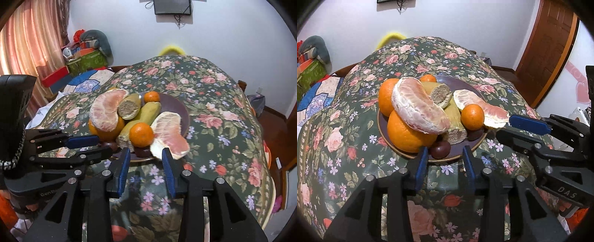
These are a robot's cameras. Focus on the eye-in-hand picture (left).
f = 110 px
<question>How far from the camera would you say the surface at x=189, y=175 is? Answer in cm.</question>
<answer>7.5 centimetres</answer>
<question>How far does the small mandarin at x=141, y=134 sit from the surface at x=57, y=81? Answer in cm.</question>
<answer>112.2 centimetres</answer>
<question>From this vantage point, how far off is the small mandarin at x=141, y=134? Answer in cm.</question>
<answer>14.8 centimetres</answer>
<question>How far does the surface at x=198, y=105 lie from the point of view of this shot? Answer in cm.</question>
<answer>28.2 centimetres</answer>
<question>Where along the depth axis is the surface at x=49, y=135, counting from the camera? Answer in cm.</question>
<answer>12.3 centimetres</answer>
